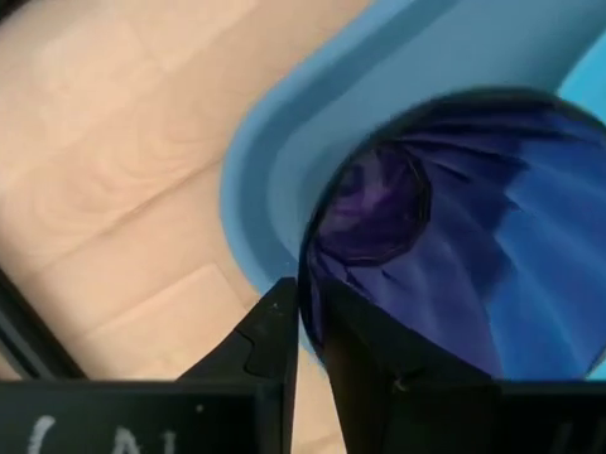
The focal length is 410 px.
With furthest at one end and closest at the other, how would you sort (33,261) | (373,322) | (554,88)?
(33,261) → (554,88) → (373,322)

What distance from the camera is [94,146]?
21.0 cm

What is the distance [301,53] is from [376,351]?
0.553ft

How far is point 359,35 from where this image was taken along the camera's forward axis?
17.9cm

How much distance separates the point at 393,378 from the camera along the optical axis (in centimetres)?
6.1

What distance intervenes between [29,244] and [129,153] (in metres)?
0.082

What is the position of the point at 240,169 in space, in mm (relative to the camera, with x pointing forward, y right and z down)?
(193, -30, -27)

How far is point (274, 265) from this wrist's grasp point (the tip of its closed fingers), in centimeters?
10.5

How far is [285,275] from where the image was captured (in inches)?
8.56

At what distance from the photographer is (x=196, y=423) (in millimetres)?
35

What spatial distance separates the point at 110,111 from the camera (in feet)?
0.674

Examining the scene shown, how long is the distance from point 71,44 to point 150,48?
0.041m

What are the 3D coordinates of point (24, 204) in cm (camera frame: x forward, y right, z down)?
(21.7, -15.6, -1.2)

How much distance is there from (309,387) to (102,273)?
13.8 cm

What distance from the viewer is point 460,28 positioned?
0.196 meters

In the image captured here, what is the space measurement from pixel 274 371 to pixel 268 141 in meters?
0.152

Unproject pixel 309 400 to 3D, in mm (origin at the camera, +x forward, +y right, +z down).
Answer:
(243, 4, 104)

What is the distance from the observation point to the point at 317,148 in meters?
0.209

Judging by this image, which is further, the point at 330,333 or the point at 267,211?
the point at 267,211

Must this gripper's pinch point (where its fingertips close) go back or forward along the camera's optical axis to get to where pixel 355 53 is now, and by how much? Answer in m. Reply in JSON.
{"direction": "forward", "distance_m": 0.076}

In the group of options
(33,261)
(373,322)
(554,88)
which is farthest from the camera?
(33,261)

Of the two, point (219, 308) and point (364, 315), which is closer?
point (364, 315)

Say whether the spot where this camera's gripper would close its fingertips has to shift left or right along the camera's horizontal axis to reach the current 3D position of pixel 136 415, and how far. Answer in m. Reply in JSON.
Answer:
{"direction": "left", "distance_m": 0.016}

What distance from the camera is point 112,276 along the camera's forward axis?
8.91 inches

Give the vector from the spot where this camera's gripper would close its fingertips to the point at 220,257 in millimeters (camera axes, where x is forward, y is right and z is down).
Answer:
(114, -48, -3)

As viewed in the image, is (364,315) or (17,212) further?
(17,212)

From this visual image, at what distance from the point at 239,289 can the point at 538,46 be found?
0.191m
